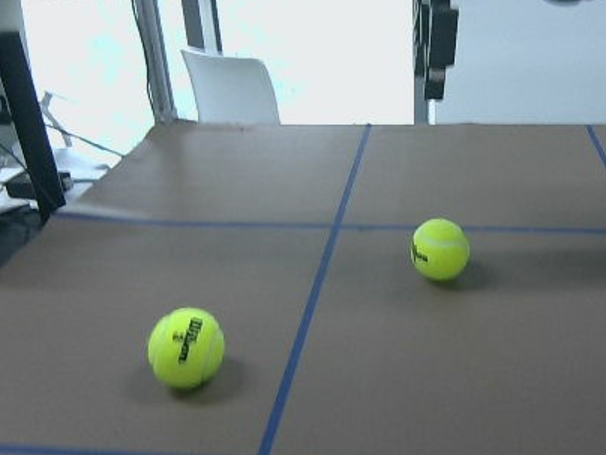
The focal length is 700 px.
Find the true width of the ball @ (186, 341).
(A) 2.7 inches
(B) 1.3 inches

A

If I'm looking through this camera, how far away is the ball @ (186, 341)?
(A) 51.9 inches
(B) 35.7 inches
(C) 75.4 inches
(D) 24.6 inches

D

